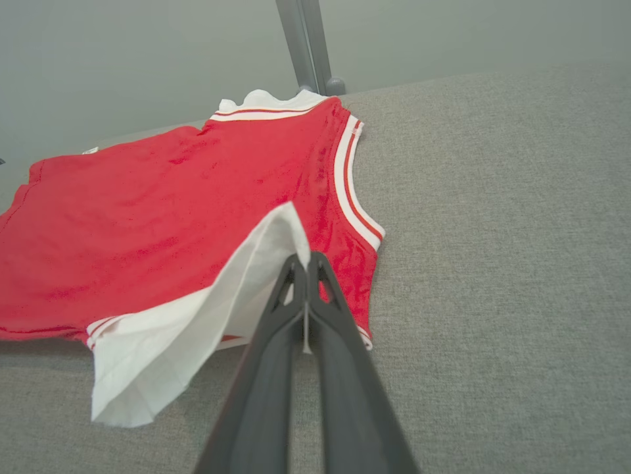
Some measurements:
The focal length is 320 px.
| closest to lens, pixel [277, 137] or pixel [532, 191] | pixel [532, 191] |
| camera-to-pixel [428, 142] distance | 30 centimeters |
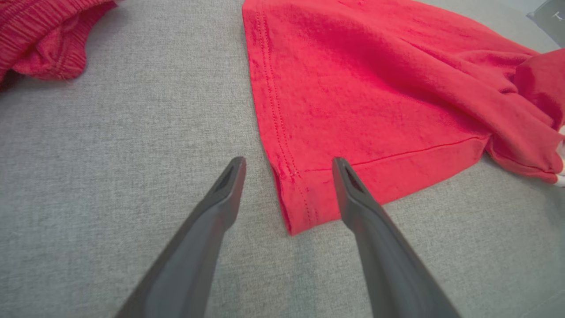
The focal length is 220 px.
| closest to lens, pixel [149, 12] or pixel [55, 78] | pixel [55, 78] |
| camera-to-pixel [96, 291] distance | 11 centimeters |
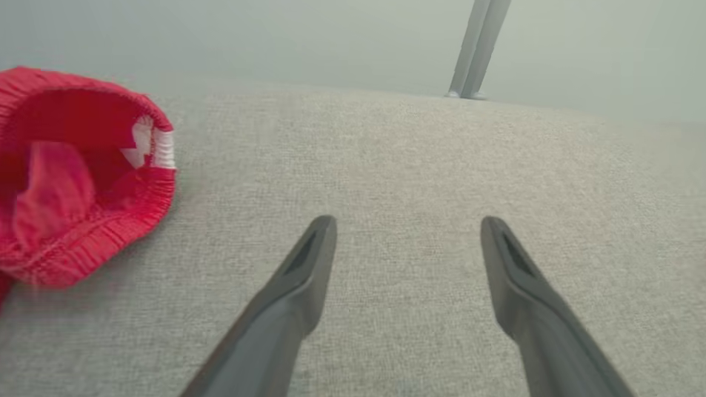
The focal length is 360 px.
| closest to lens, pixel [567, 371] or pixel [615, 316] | pixel [567, 371] |
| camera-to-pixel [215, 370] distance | 7 centimeters |
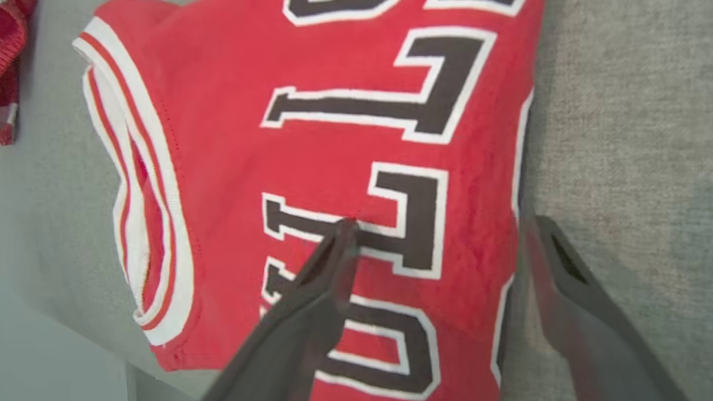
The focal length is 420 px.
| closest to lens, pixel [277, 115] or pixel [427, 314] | pixel [427, 314] |
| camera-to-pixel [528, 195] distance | 12 centimeters |
